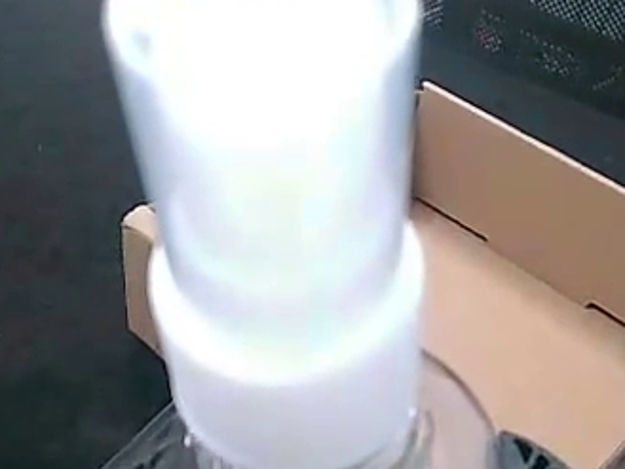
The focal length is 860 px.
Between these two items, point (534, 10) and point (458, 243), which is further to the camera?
point (534, 10)

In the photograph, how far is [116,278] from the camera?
307 millimetres

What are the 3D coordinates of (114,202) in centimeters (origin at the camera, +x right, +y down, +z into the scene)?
(-7.5, -1.2, 33.8)

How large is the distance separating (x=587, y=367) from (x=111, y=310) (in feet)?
0.547

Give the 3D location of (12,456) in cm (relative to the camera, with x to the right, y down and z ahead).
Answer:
(-8.6, 6.4, 24.9)

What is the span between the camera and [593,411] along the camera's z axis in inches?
11.26

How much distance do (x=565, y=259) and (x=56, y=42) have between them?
25.5 centimetres

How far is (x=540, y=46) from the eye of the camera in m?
0.684

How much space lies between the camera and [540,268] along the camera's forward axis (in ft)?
1.091

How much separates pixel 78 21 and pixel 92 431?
24.9 cm

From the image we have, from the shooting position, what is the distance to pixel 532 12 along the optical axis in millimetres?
675

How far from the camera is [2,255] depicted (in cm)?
30.9

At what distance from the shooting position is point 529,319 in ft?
1.025

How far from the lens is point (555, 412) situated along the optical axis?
28.2 centimetres

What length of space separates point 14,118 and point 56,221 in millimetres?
69

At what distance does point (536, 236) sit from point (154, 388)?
0.514 feet

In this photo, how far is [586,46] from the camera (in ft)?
2.179

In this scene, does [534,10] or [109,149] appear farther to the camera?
[534,10]

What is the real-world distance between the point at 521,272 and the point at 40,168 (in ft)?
0.631

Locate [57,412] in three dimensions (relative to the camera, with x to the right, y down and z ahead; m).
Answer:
(-0.077, 0.054, 0.261)
